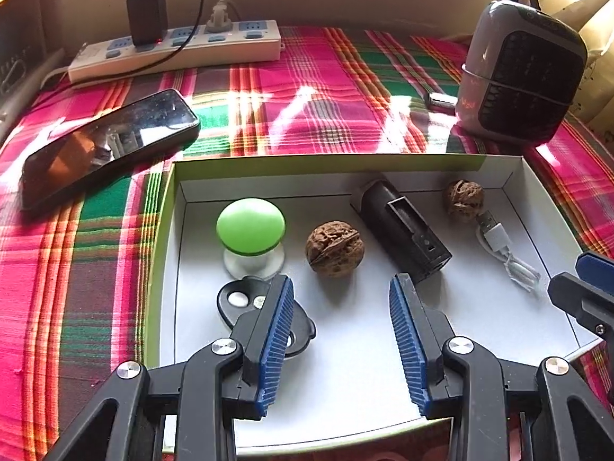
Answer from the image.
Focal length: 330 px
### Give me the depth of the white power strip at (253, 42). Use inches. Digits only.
12.2

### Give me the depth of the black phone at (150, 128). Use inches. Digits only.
8.6

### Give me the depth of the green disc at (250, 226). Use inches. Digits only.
5.9

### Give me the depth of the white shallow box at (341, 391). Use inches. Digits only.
5.3

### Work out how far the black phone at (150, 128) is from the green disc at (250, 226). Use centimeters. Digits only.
14.3

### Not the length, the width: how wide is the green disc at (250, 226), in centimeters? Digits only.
3.4

